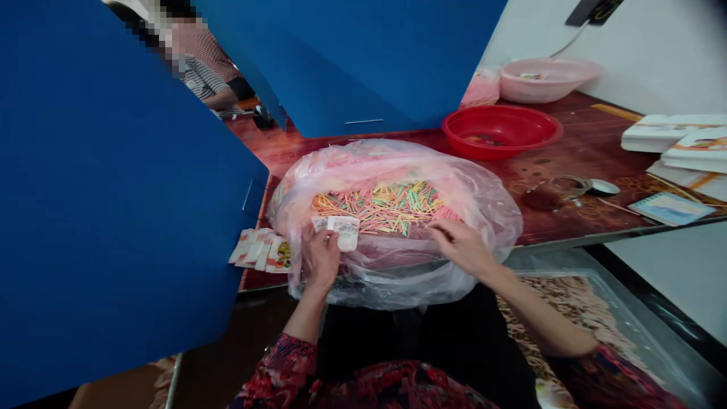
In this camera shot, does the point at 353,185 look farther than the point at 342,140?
No

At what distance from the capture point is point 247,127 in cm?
92.1

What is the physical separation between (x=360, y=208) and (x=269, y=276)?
12.54 inches

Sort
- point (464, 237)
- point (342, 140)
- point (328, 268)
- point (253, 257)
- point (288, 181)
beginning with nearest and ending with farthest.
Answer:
point (464, 237) < point (328, 268) < point (253, 257) < point (288, 181) < point (342, 140)

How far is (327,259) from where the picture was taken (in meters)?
0.332

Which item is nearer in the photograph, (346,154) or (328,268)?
(328,268)

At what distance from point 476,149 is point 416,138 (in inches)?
8.64

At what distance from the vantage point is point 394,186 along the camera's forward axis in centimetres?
49.0

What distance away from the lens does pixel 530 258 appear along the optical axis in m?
1.008

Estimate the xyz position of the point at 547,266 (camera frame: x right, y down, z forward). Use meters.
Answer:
(1.071, 0.473, 0.998)

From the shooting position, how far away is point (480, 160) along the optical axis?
0.583 metres

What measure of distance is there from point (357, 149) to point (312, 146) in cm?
28.2

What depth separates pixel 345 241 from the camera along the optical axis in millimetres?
416

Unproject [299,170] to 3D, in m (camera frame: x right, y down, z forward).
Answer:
(-0.164, -0.127, 0.500)

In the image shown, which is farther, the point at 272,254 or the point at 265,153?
the point at 265,153

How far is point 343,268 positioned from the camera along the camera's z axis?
0.403 metres

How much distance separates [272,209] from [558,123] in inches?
34.03

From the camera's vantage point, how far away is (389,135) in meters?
0.732

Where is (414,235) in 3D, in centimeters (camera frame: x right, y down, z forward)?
(13.5, 9.8, 42.1)

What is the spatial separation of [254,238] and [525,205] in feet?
2.257

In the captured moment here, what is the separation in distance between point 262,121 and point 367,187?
76.7 cm

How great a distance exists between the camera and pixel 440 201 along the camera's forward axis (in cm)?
45.7

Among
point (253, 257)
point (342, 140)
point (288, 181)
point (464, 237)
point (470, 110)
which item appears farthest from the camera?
point (342, 140)
